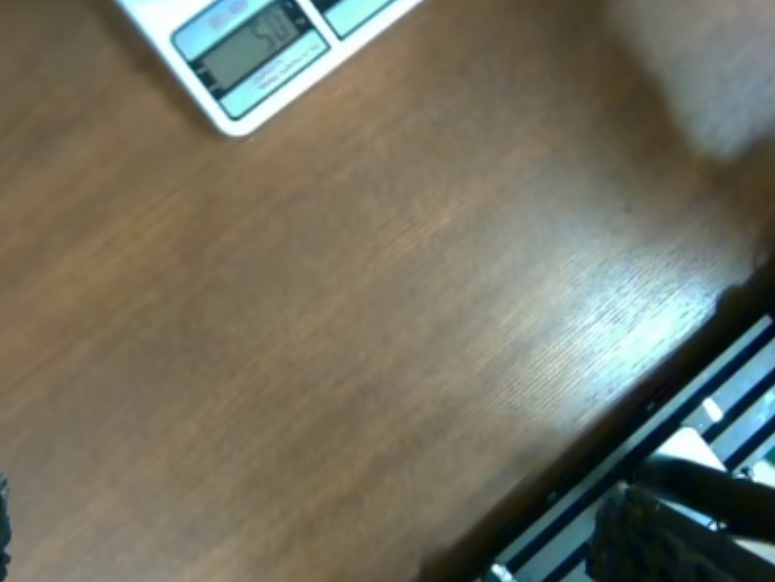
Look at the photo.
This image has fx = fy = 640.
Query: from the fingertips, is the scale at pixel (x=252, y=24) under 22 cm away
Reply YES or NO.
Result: NO
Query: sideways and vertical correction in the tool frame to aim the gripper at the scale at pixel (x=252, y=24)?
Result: left 3.1 cm / up 5.2 cm
